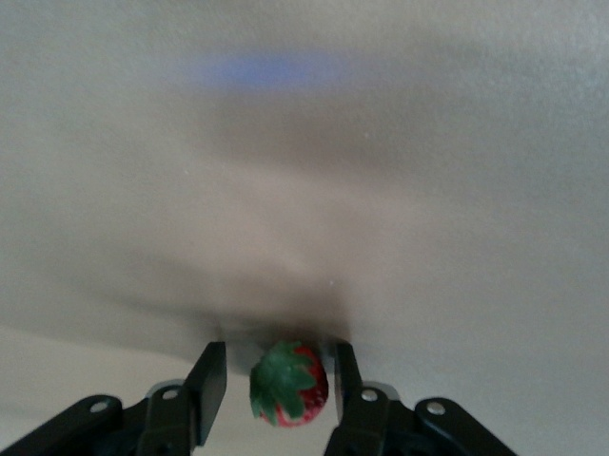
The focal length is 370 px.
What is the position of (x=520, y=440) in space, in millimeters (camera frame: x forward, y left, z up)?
(177, -104, -103)

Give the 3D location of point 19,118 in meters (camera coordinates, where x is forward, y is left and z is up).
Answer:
(0.113, 0.089, 0.034)

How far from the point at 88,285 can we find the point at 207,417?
6.9cm

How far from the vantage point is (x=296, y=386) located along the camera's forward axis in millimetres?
134

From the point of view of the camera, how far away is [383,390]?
117 mm

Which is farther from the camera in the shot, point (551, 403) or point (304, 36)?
point (551, 403)

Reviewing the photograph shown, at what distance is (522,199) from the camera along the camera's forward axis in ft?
0.387

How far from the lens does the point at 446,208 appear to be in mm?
121

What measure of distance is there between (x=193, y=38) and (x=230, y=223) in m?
0.057

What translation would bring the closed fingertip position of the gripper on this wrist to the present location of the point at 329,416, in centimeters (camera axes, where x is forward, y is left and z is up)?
(1.2, -2.2, -3.0)

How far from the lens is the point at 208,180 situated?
0.120 m

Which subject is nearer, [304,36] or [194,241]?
[304,36]

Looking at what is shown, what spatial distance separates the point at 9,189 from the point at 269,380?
113mm

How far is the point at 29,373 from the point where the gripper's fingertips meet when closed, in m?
0.119

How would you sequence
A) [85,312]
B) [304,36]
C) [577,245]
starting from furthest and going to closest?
[85,312] > [577,245] > [304,36]

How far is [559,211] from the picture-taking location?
11.9cm

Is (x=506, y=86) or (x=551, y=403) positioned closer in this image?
(x=506, y=86)

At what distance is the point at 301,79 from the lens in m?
0.104

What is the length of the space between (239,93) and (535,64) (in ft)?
0.270

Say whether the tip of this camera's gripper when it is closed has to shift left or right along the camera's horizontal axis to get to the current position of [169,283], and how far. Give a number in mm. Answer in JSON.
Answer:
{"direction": "left", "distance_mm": 42}

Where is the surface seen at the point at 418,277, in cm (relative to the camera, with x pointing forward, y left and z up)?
(13.4, -4.1, -1.8)

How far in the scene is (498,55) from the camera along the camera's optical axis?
99mm

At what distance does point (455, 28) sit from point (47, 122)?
122mm

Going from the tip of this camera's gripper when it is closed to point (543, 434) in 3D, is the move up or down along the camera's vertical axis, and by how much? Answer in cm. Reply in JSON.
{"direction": "down", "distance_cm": 3.8}

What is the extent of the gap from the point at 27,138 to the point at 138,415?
9.4 centimetres

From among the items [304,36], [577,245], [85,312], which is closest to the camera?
[304,36]

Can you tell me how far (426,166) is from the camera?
0.114 m
